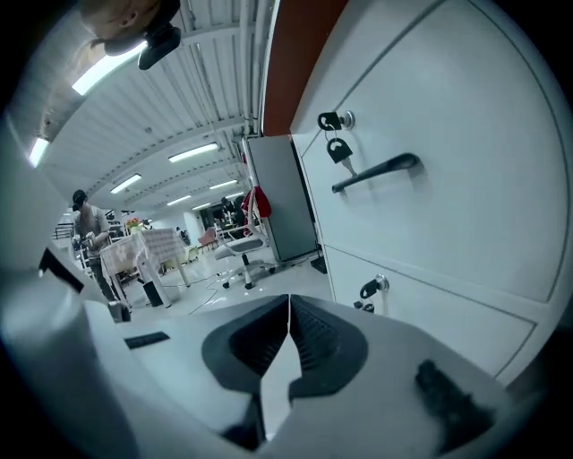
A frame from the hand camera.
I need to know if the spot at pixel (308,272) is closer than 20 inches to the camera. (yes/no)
No

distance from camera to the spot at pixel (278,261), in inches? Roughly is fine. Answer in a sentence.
From the viewpoint of this photo, the spot at pixel (278,261) is 61 inches away.

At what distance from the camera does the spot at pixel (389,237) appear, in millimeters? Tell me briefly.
The depth of the spot at pixel (389,237) is 117 millimeters.

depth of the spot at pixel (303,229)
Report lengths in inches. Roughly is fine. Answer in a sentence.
The spot at pixel (303,229) is at a depth of 62 inches.

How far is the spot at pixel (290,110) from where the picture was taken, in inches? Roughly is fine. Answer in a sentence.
The estimated depth of the spot at pixel (290,110) from the camera is 8 inches.

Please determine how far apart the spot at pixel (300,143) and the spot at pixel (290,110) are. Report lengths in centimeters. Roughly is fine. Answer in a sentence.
The estimated distance from the spot at pixel (290,110) to the spot at pixel (300,143) is 7 centimeters.

